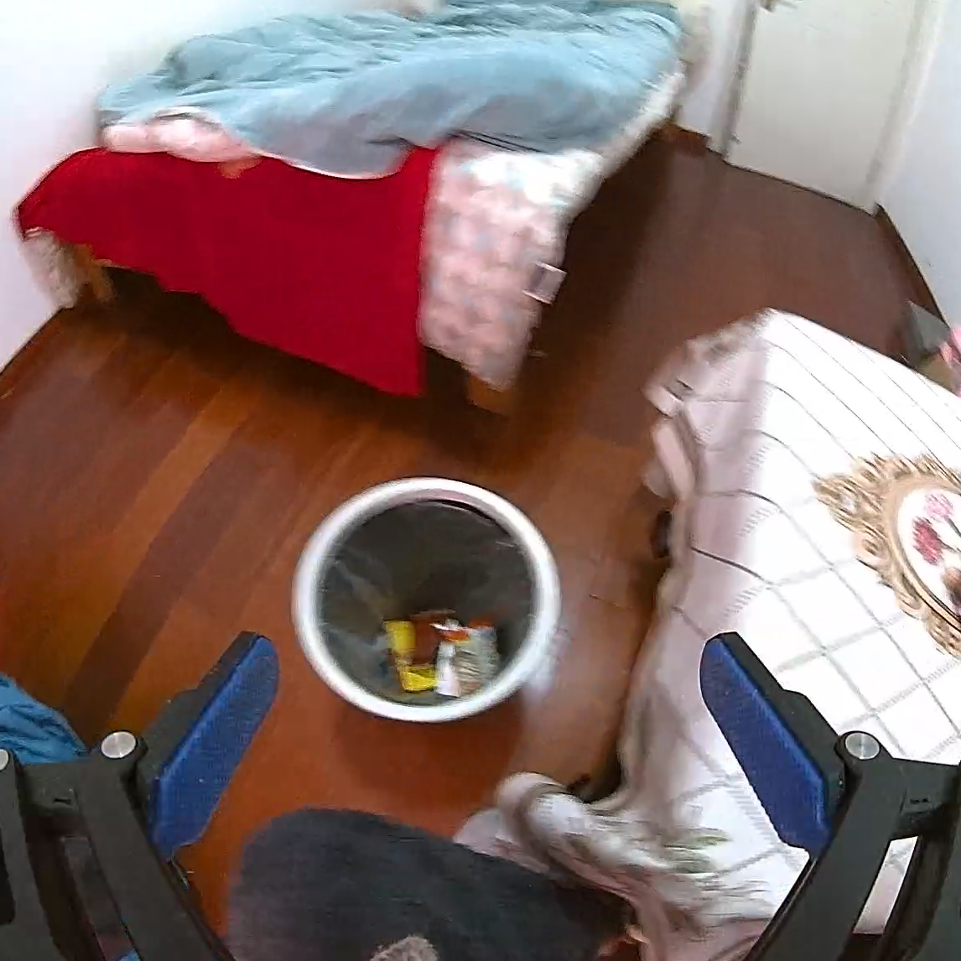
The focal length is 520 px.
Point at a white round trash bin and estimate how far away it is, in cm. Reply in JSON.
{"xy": [409, 547], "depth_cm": 61.4}
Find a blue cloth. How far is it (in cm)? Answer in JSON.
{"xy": [558, 70], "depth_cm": 54.6}
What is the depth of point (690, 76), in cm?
173.2
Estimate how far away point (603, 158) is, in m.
0.680
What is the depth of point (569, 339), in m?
1.115
